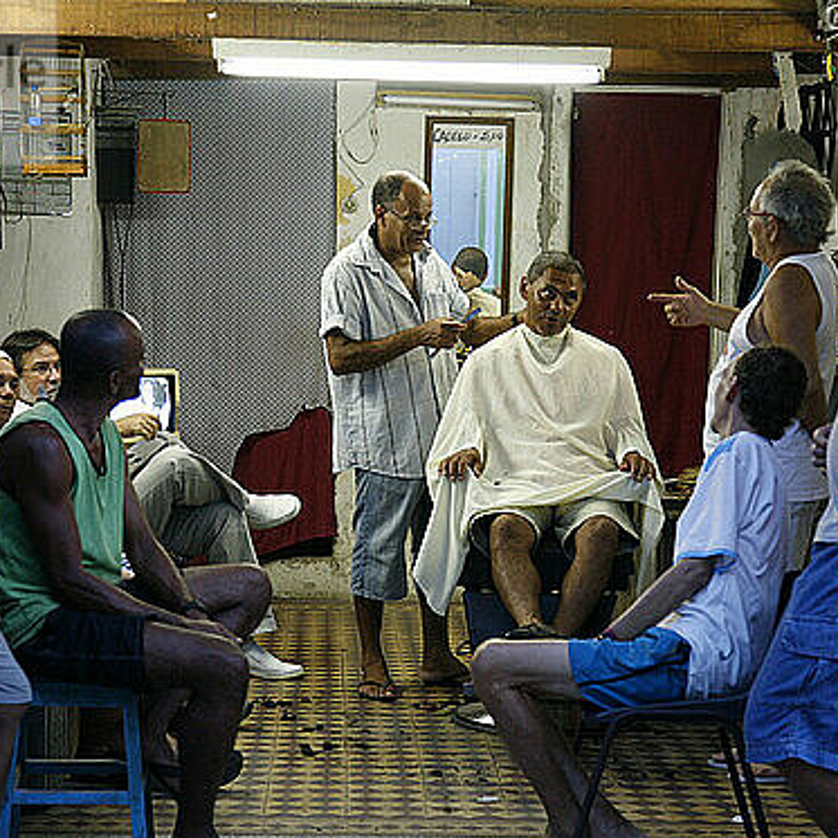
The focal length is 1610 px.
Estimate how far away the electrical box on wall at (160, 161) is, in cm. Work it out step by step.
Opposite edges: (163, 119), (163, 195)
True size ≈ 34.8 cm
Apparent size = 195 − 119 = 76 px
Distance from the camera = focal length × true size ÷ apparent size = 1610 × 34.8 ÷ 76 = 737.2 cm
